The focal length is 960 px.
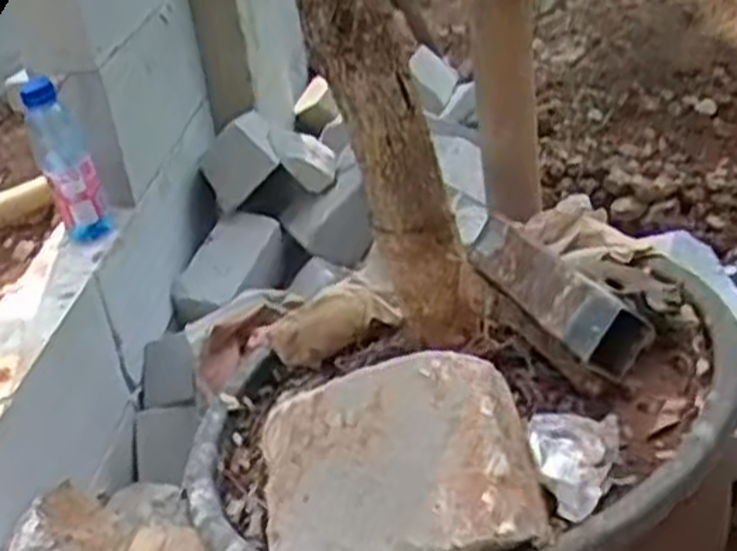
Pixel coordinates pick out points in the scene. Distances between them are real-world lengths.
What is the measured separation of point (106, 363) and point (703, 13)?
1.46 m

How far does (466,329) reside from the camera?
35.13 inches

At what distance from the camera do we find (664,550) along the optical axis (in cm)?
105.5

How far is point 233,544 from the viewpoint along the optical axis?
0.84 metres

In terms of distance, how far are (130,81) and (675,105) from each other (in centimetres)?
93.0

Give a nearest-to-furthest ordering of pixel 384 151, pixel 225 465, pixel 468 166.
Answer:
pixel 384 151
pixel 225 465
pixel 468 166

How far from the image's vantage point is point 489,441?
2.356ft

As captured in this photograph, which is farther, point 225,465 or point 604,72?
point 604,72

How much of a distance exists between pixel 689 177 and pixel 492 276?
0.54 meters

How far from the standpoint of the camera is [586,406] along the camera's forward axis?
2.836 ft

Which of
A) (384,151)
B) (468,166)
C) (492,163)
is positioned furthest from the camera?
(468,166)

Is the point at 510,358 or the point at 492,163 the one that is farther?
the point at 492,163

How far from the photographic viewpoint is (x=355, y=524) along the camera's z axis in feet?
2.42

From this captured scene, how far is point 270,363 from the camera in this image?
1128mm

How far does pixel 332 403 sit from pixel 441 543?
0.509 ft

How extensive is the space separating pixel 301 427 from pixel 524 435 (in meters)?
0.18

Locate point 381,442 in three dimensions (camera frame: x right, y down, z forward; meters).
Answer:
(0.010, 0.130, 0.746)

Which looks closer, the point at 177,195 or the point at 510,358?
the point at 510,358

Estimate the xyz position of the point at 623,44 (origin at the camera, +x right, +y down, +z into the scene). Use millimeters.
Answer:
(544, -493, 2024)

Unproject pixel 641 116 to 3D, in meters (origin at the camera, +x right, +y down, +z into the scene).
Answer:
(0.498, -0.290, 1.731)

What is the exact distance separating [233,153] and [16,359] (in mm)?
734

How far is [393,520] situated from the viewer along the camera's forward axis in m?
0.72

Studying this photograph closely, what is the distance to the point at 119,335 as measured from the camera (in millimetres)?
1365
